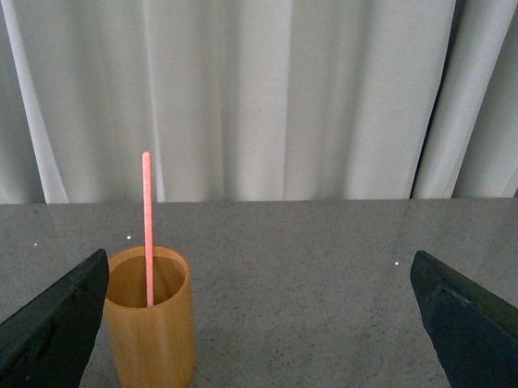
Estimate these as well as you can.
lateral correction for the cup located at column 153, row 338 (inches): left by 2.6
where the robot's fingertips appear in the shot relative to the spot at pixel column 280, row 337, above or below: above
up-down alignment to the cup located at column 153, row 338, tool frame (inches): down by 7.6
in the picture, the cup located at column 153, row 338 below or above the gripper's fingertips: below
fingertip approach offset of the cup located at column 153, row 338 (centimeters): 11.7
